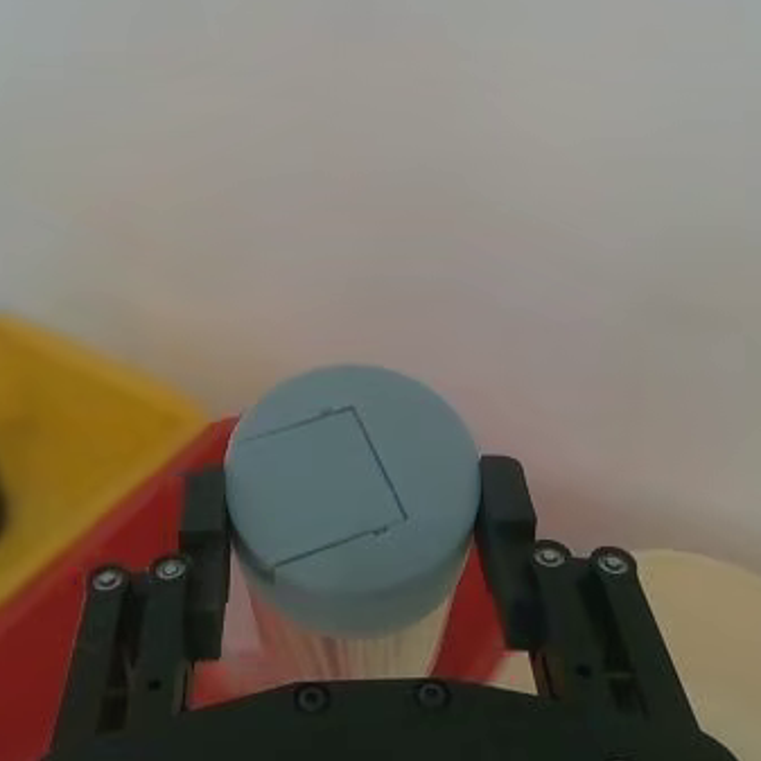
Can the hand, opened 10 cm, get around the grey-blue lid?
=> Yes
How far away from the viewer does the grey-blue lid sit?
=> 16.1 cm
